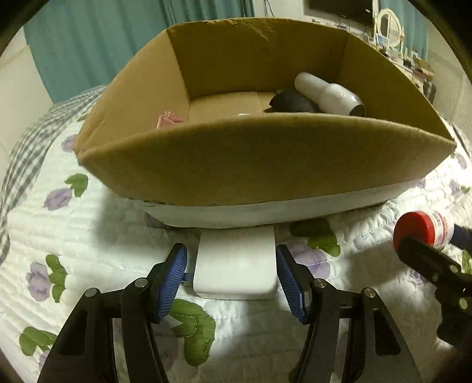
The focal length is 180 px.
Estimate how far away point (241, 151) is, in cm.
5.1
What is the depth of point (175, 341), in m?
0.084
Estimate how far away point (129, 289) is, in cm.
6.8
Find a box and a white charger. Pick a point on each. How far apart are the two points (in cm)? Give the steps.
Box: at (265, 164), depth ≈ 5.8 cm
White charger: at (236, 262), depth ≈ 10.5 cm
Gap across the image ≈ 4.9 cm
Depth gap = 10.5 − 5.8 = 4.7 cm
Distance = √(gap across the image² + depth gap²) = √(4.9² + 4.7²) = 6.8 cm
